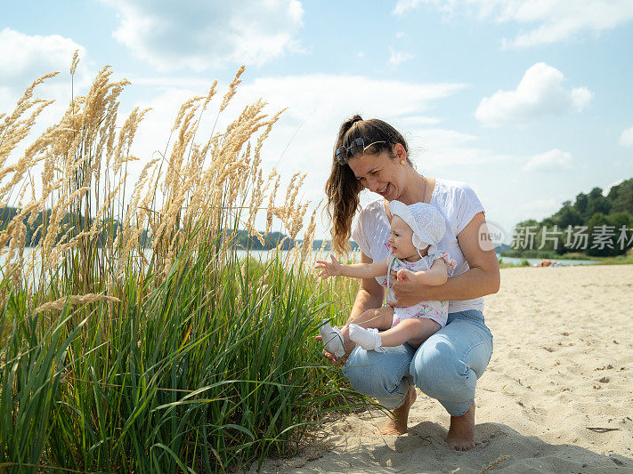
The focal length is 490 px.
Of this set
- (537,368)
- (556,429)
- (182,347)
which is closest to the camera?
(182,347)

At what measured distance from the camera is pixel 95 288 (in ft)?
5.87

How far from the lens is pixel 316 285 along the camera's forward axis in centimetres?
328

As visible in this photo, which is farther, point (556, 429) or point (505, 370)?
point (505, 370)

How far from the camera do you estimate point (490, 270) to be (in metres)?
2.30

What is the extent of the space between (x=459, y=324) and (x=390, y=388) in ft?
1.48

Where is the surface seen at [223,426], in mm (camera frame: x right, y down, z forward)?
(-303, 620, 1619)

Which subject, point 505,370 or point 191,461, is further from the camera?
point 505,370

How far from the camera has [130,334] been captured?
5.33ft

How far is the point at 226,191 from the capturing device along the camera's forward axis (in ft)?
7.13

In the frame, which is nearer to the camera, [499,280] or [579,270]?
[499,280]

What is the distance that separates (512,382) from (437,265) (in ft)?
5.13

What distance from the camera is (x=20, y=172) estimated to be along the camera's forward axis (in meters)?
1.29

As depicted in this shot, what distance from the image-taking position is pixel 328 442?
226 cm

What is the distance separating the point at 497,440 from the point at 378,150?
4.84ft

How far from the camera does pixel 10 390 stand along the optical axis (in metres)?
1.27

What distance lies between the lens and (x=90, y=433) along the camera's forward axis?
4.97ft

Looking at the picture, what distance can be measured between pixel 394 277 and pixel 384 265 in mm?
84

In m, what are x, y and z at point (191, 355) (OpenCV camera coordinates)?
(-0.43, 0.41, 1.72)

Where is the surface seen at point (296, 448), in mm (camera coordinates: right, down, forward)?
(-86, 894, 2088)

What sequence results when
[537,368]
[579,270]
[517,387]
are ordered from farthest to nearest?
[579,270]
[537,368]
[517,387]

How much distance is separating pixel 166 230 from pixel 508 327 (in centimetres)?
500

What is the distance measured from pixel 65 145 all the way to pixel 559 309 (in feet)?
23.3
